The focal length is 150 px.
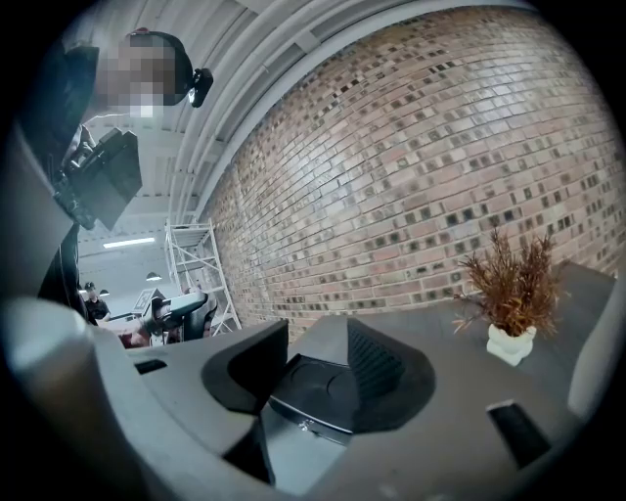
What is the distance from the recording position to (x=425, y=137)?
0.456 m

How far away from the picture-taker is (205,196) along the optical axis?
6.617ft

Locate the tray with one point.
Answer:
[323,391]

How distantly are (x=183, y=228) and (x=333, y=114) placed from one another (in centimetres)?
210.1

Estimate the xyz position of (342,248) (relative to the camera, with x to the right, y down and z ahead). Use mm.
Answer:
(153, 4, 777)

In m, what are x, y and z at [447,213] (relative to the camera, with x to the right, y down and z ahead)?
(0.542, -0.137, 0.472)

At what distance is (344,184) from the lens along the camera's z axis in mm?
719

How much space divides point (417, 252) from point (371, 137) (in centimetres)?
58.7

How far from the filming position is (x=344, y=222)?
0.751m

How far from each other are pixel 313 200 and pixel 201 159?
5.345 feet

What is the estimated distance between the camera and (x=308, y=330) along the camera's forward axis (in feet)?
2.056

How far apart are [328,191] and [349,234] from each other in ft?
0.873

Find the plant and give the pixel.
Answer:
[514,295]

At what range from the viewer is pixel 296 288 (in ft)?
3.366

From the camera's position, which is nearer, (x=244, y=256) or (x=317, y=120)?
(x=317, y=120)

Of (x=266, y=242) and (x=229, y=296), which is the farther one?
(x=229, y=296)

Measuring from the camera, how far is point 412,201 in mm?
550

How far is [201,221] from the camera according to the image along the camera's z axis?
7.504 feet

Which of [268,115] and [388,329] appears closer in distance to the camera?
[388,329]
